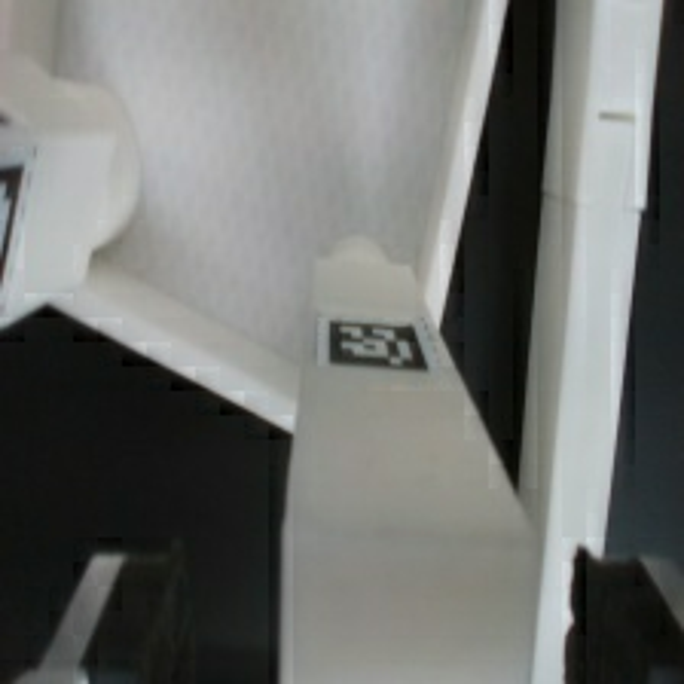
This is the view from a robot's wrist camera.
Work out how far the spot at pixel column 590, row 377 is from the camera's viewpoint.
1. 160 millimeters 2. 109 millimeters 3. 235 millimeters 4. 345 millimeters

1

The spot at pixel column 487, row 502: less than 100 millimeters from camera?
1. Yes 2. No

1

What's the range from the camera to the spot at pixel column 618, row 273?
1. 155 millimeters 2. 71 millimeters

1

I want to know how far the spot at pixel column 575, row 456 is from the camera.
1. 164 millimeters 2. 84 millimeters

1

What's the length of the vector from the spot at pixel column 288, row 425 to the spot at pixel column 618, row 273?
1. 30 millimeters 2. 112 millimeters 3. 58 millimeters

2

